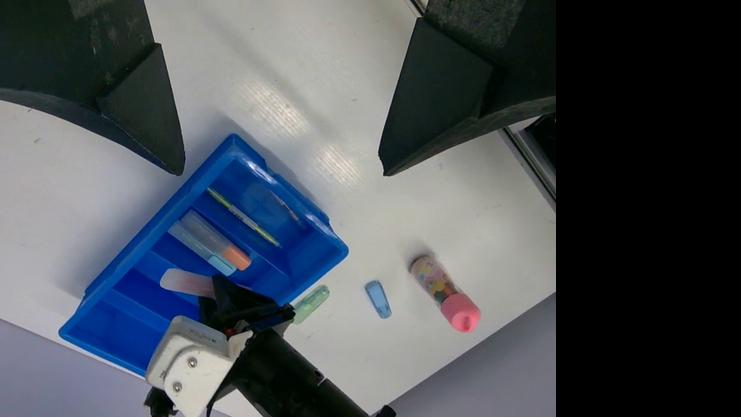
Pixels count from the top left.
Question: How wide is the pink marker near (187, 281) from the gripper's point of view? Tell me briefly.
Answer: 23 millimeters wide.

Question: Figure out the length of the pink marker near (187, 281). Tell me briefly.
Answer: It's 56 millimeters long.

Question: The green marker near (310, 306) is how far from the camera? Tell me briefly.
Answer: 561 millimeters from the camera.

